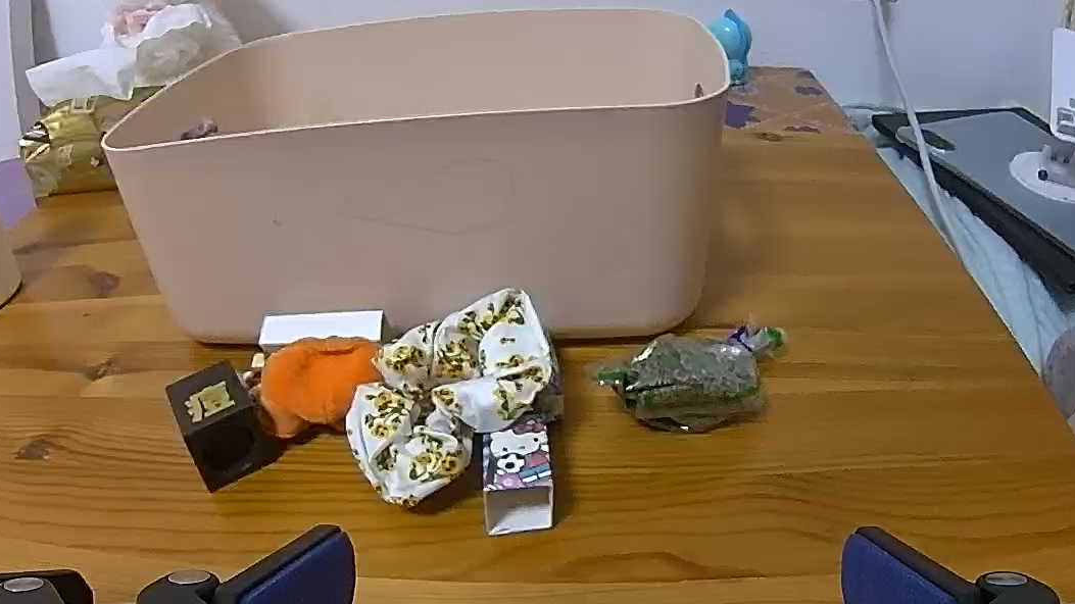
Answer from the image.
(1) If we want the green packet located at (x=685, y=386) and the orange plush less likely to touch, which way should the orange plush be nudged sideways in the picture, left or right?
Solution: left
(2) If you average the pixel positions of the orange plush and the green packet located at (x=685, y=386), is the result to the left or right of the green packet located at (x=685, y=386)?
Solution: left
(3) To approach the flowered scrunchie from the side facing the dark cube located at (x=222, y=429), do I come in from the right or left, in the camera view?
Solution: left
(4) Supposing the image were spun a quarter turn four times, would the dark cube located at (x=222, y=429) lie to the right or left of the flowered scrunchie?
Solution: left
